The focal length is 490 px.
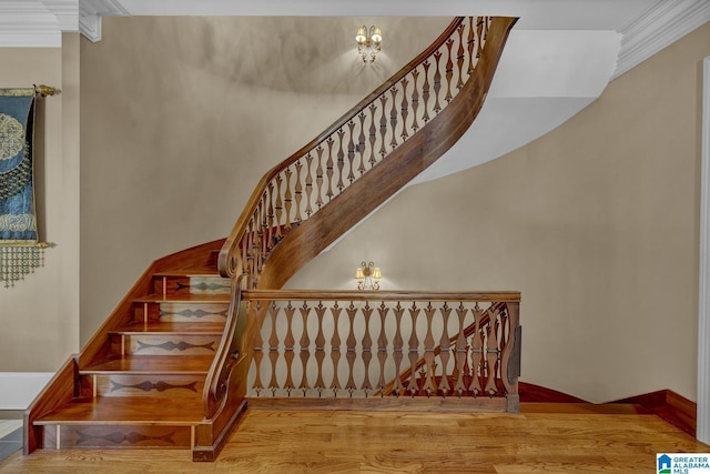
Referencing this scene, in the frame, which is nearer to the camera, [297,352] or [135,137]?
[135,137]

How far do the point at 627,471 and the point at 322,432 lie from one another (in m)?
1.69

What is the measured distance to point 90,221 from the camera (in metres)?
3.63

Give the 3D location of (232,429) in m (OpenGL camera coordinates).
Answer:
(-0.75, -1.18, -2.99)

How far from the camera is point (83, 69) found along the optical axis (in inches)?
140

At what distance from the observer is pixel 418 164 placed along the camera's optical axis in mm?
4992

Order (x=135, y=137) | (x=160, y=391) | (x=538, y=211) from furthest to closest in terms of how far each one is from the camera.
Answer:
(x=538, y=211), (x=135, y=137), (x=160, y=391)

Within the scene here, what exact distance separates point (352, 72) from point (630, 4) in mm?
3546

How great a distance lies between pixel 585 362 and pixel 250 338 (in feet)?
11.2

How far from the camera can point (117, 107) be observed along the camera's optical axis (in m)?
4.04

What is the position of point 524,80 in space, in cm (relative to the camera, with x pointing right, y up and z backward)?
(153, 142, -440)

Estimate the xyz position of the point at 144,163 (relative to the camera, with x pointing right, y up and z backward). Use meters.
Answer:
(-1.96, 0.68, -4.54)

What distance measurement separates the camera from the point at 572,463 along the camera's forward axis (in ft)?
8.59

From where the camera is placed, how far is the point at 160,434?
2832mm

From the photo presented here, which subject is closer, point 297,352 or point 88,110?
point 88,110

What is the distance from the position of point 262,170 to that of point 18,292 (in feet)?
9.30

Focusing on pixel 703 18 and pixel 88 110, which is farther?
pixel 88 110

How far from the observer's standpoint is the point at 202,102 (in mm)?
5336

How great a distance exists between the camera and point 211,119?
17.7 feet

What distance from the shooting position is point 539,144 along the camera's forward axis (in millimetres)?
5715

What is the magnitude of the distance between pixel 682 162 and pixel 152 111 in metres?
4.42

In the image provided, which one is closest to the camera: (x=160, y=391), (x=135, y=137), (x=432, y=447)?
(x=432, y=447)

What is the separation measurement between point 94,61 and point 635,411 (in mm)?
4708
